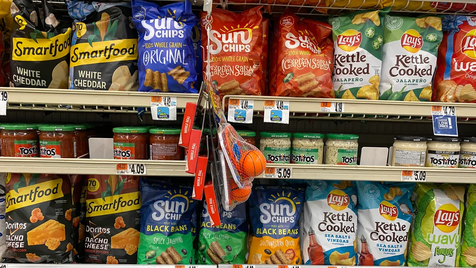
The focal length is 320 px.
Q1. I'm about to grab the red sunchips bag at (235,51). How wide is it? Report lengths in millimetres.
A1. ~181 millimeters.

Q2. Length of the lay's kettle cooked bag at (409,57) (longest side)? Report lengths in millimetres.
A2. ~261 millimeters.

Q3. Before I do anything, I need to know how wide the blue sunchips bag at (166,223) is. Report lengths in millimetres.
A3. ~184 millimeters.

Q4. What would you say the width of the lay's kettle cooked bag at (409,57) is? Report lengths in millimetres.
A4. ~170 millimeters.

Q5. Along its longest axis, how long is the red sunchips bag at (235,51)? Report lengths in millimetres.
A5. ~254 millimeters.

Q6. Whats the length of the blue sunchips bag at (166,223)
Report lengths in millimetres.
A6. ~270 millimeters.

